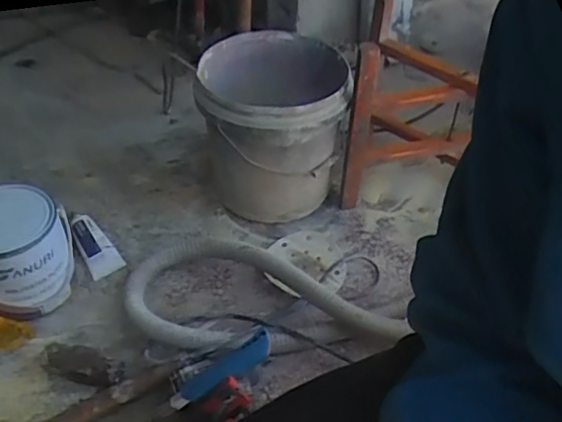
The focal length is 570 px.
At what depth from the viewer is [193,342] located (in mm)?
813

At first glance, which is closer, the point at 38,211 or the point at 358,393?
the point at 358,393

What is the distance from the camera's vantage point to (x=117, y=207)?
3.578 feet

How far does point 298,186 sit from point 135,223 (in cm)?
31.3

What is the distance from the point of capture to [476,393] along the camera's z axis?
35.1 centimetres

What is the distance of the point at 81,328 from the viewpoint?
88.8cm

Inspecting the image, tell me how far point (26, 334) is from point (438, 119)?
89.2 cm

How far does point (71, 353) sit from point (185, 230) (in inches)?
12.15

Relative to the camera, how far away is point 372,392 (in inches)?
20.85

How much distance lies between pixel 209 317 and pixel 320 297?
18.1 centimetres

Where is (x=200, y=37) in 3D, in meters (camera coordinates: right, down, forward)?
(-0.188, -0.404, 1.324)

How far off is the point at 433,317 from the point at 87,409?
55.6 centimetres

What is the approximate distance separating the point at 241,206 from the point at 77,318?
0.34 meters

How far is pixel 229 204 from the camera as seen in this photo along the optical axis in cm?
106.1

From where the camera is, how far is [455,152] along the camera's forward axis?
1.06 m

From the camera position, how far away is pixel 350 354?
0.86 meters

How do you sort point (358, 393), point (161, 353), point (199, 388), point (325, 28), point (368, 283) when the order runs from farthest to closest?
point (325, 28) → point (368, 283) → point (161, 353) → point (199, 388) → point (358, 393)

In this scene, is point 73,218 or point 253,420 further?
point 73,218

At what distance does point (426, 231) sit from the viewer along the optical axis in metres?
1.06

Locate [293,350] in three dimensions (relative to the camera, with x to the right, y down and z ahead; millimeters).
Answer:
(18, 207, 846)

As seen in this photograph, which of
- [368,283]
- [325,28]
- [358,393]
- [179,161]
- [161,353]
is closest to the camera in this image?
[358,393]

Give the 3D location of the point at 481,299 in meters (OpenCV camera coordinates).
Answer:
(0.125, 0.055, 0.356)

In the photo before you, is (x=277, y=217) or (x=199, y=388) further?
(x=277, y=217)
